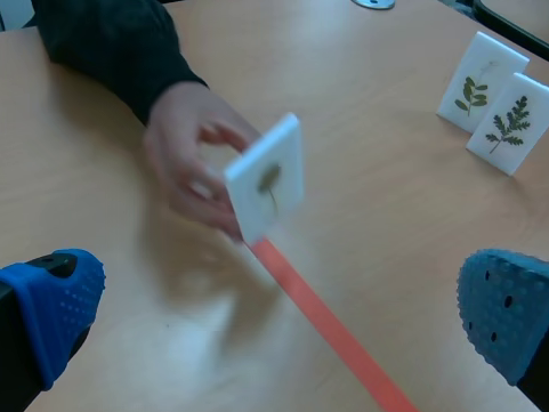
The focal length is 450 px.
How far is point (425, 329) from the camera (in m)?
0.334
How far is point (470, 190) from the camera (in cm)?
43.9
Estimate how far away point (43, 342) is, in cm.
8.9
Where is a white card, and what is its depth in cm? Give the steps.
Position in the image: (527, 107)
Edge pixels: (488, 161), (542, 85)
Size in pixels = sqrt((542 - 488)**2 + (161 - 85)**2) = 93 px
Real size ~ 8.6 cm
Depth = focal length * real size / size in pixels = 450 * 8.6 / 93 = 41.6 cm
